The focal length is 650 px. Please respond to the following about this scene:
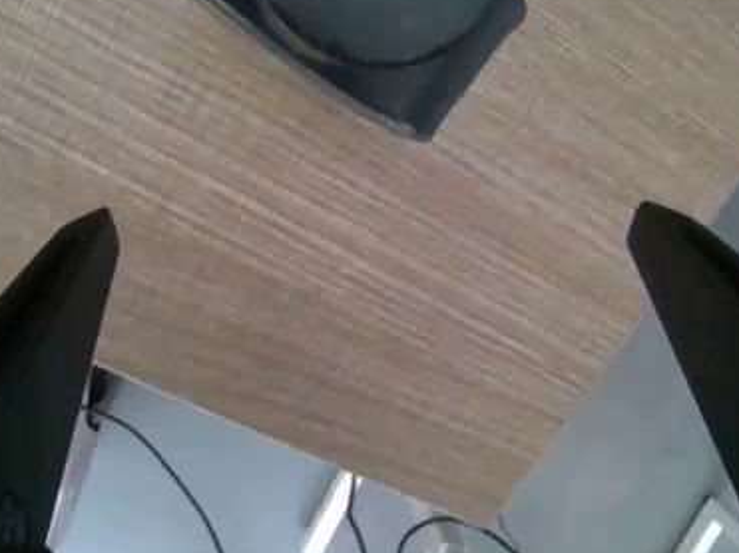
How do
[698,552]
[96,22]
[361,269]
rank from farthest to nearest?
[698,552]
[361,269]
[96,22]

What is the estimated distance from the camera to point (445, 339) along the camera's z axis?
254mm

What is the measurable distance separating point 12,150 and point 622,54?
20.4 centimetres

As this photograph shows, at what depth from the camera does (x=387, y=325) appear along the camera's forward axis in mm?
245

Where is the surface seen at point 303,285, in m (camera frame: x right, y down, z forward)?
(-0.024, 0.003, 0.231)

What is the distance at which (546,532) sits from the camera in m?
1.354

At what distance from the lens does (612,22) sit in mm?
224

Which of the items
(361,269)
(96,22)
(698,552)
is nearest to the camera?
(96,22)

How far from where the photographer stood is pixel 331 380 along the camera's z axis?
0.808ft

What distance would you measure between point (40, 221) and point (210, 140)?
6.1cm

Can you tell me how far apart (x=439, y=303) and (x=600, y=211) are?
0.230 ft

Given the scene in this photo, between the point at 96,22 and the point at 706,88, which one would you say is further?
the point at 706,88

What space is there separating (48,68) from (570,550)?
1443mm

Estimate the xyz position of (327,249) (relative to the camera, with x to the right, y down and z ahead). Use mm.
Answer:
(-15, -9, 229)

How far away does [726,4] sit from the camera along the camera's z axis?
0.761ft

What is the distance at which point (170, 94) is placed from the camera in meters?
0.198

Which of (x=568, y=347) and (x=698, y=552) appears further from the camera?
(x=698, y=552)

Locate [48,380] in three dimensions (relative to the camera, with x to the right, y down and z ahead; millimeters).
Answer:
(-47, 15, 91)

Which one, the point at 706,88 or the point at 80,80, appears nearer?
the point at 80,80

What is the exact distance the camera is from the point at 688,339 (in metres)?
0.112

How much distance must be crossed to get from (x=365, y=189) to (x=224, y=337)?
72mm

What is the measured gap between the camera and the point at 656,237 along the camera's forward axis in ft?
0.396

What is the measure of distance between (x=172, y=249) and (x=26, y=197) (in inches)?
1.90
